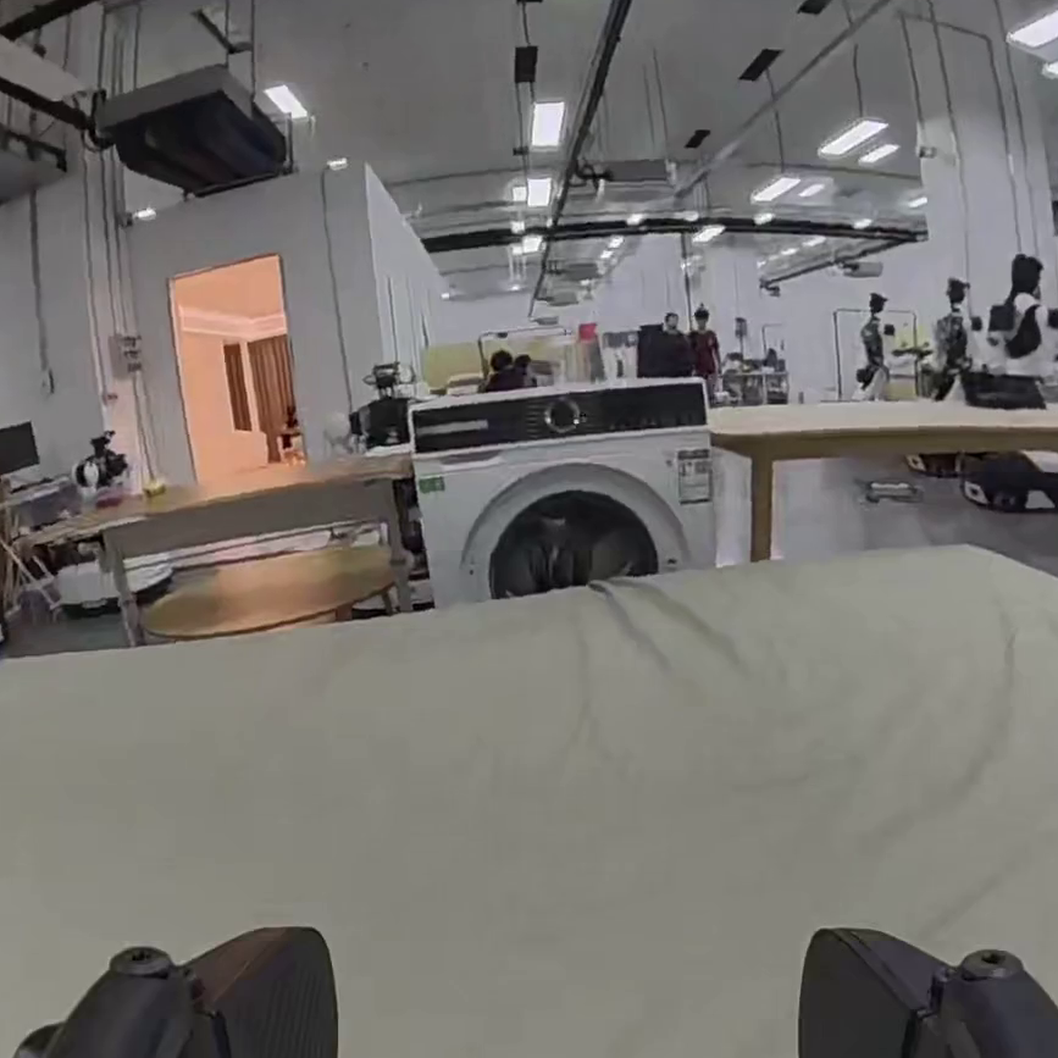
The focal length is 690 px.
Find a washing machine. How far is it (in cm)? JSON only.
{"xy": [546, 488], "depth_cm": 131.4}
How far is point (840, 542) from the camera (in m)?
3.337
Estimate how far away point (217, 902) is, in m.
0.400
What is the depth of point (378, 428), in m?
2.578
